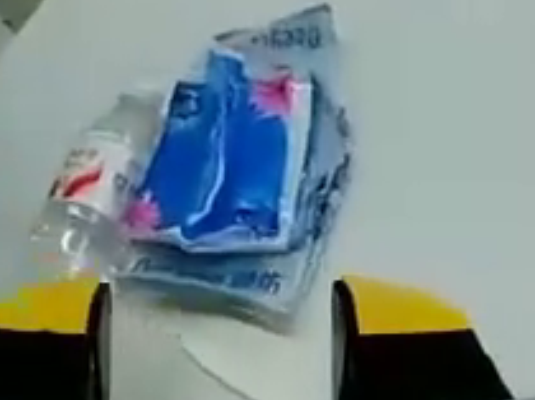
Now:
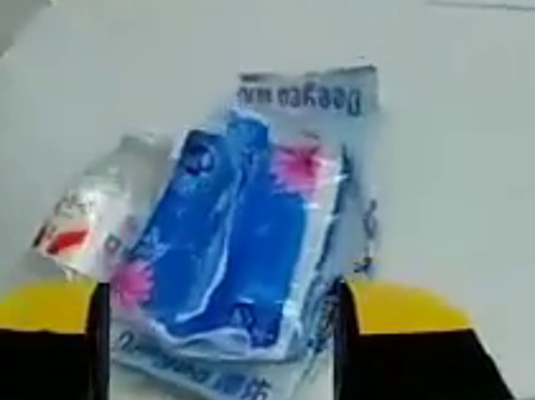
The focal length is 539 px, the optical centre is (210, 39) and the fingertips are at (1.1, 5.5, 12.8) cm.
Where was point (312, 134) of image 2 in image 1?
[282, 66]
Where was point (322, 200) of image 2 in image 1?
[299, 117]
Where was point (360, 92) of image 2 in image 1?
[318, 29]
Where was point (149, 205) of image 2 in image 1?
[148, 151]
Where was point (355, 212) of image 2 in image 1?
[329, 122]
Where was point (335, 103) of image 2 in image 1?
[298, 41]
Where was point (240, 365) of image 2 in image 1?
[249, 259]
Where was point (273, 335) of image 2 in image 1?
[274, 229]
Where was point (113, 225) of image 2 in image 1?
[119, 165]
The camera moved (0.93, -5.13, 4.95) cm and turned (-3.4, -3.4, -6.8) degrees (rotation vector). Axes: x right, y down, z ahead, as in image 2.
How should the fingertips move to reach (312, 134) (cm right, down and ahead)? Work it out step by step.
Same point in image 1: (282, 66)
Lens distortion: small
Without the rotation = (282, 66) rotated by (3.4, 3.4, 6.8) degrees = (313, 44)
Parallax in y = 44 - 134 = -90 px
Pixels from centre = 44 - 39 = 5 px
Depth = (focal length × move down - pixels from centre × move ahead) / parallax = (539 × (-5.13) - 5 × 4.95) / (-90) = (-2765.07 - 24.75) / (-90) = -2789.82 / (-90) = 31.0 cm
Right of the camera ≈ 6.0 cm
Down from the camera ≈ 5.6 cm
Offset = (right, down, depth) - fingertips = (6.0, 5.6, 31.0) - (1.1, 5.5, 12.8) = (4.9, 0.1, 18.2) cm
Between the fingers? no
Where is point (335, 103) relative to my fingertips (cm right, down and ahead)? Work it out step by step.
Same point in image 1: (298, 41)
Lens distortion: small
Without the rotation = (298, 41) rotated by (3.4, 3.4, 6.8) degrees = (332, 21)
Parallax in y = 21 - 103 = -82 px
Pixels from centre = 21 - 39 = -18 px
Depth = (focal length × move down - pixels from centre × move ahead) / parallax = (539 × (-5.13) - (-18) × 4.95) / (-82) = (-2765.07 - (-89.1)) / (-82) = -2675.97 / (-82) = 32.6 cm
Right of the camera ≈ 7.7 cm
Down from the camera ≈ 4.0 cm
Offset = (right, down, depth) - fingertips = (7.7, 4.0, 32.6) - (1.1, 5.5, 12.8) = (6.6, -1.5, 19.8) cm
Between the fingers? no
